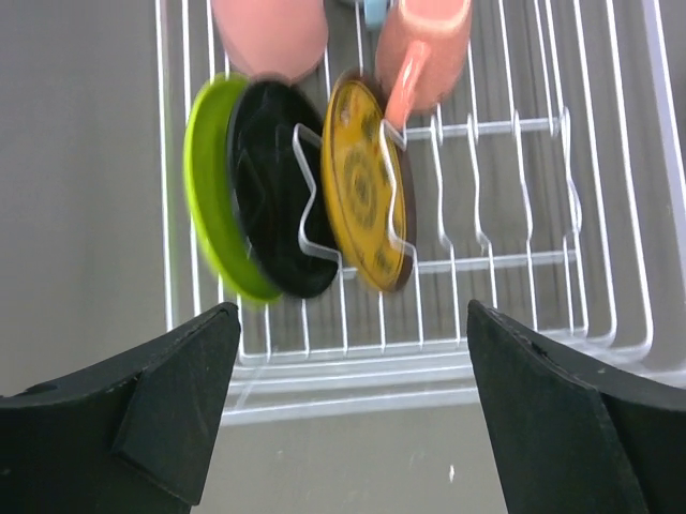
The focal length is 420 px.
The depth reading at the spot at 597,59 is 37 cm.
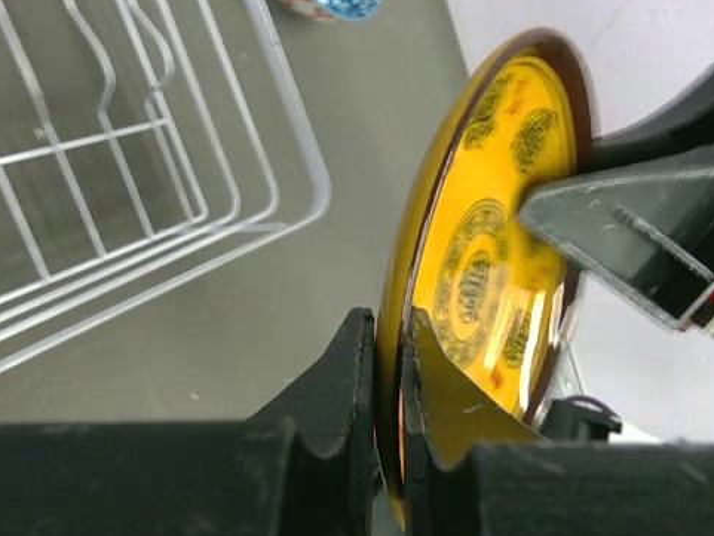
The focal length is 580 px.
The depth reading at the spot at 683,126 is 22 cm.
